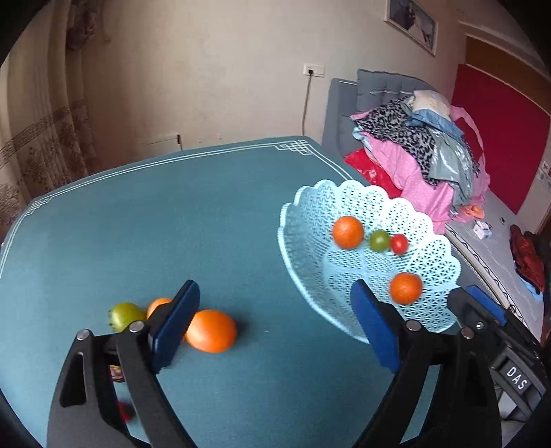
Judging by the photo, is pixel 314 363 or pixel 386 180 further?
pixel 386 180

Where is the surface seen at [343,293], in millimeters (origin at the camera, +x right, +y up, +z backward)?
(74, -70, -205)

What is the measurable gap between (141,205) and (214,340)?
246 mm

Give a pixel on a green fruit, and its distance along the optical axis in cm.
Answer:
(126,315), 14.2 cm

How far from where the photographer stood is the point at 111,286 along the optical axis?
18.4 cm

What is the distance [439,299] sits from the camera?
0.165 metres

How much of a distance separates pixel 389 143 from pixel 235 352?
4.580ft

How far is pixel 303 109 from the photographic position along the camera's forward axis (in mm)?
1431

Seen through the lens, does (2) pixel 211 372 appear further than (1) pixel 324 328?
No

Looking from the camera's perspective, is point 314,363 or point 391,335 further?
point 314,363

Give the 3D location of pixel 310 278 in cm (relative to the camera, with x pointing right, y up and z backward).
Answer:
(3.7, -5.1, -20.2)

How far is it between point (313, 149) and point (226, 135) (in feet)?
3.505

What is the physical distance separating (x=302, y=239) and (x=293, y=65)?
1.472 metres

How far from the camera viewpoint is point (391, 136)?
3.689 feet

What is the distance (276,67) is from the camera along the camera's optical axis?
1139 millimetres

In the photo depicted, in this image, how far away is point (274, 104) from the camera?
132.2 cm

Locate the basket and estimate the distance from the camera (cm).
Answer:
[310, 214], 24.7 cm

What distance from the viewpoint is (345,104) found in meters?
1.378

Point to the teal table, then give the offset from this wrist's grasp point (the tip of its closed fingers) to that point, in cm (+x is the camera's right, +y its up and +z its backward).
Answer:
(172, 224), offset (-13.6, 3.7, -13.4)

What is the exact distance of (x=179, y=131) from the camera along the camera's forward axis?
1185 mm
